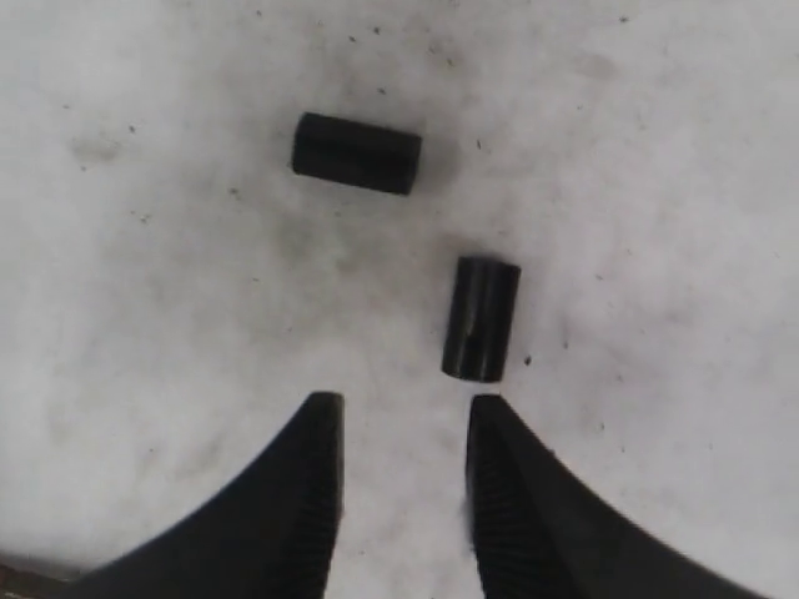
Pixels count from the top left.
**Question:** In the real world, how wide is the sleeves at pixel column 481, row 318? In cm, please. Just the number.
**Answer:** 1.7

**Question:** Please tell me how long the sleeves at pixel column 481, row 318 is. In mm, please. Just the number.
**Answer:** 34

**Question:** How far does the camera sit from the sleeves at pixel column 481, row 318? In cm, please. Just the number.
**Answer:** 17.0

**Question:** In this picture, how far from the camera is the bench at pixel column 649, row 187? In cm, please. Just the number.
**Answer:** 17.9

